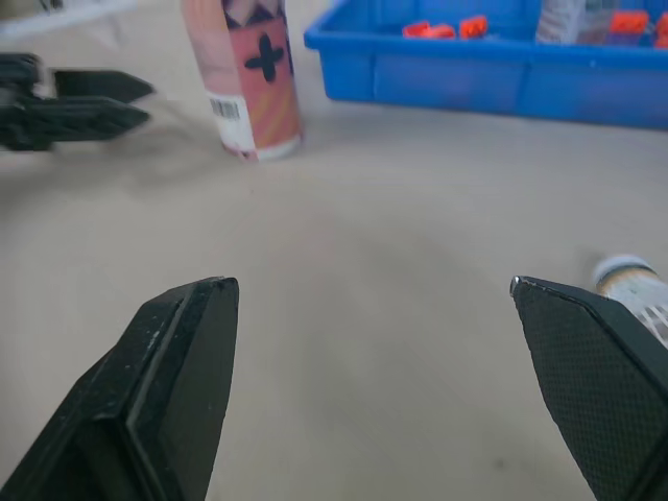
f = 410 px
For the log: distance between the spot at (240,104) and the spot at (242,153)? Measure in cm. Answer: 3.5cm
Depth order question: does the spot at (149,358) come after the spot at (142,201) going away from the camera? Return a boolean. Answer: false
Is the spot at (144,357) less than 3cm away from where the picture was taken? Return a boolean. Answer: false
Give me the difference in range between the spot at (242,153) and the spot at (207,16), the first being farther. Measure in cm. Answer: 5.6cm
